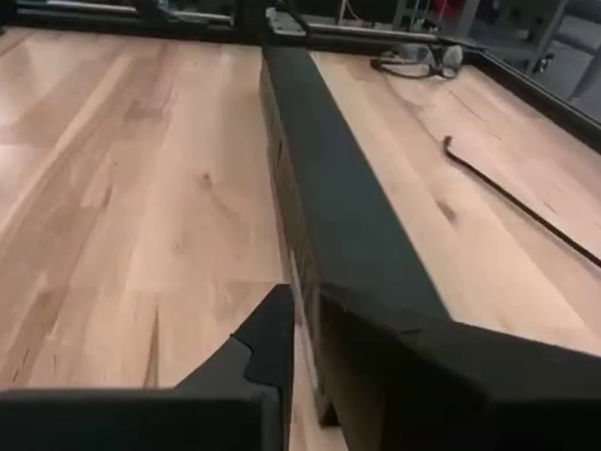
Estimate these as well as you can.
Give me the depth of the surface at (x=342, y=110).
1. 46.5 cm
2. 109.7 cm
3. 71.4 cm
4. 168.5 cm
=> 1
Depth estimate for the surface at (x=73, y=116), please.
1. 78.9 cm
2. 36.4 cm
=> 2
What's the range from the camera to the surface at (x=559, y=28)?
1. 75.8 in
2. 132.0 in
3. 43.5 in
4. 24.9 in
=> 2
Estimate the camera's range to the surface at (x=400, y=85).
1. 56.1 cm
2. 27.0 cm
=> 1
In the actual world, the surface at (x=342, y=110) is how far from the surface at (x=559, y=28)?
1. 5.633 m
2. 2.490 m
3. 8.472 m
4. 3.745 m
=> 4
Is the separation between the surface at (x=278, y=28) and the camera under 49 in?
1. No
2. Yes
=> 2
